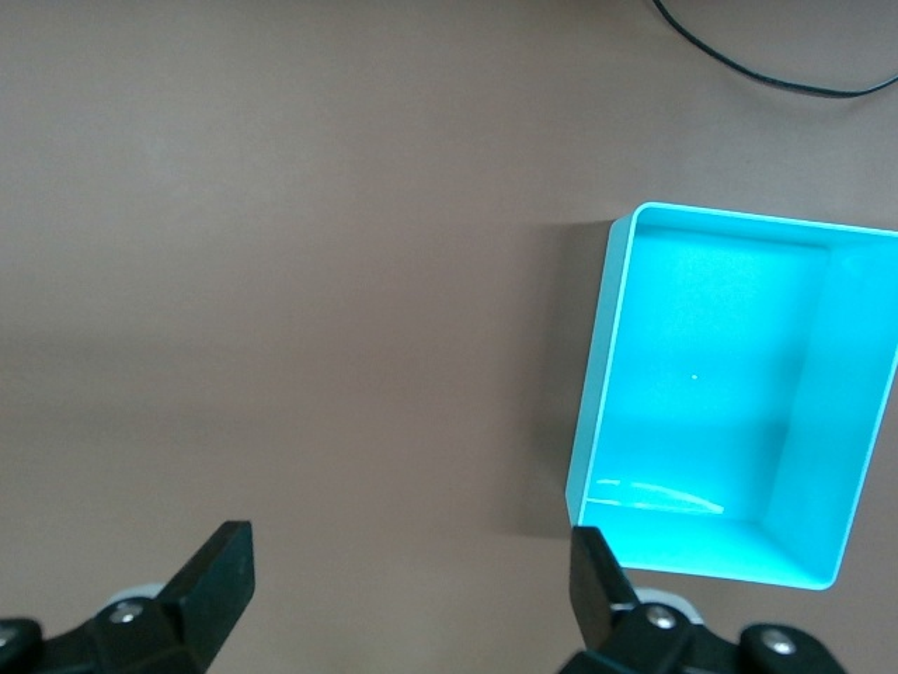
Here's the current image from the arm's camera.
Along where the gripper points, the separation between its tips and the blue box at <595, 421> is 11.9 in.
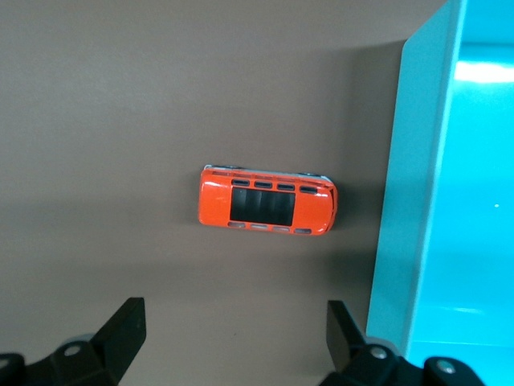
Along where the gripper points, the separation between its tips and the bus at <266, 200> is 3.6 in.
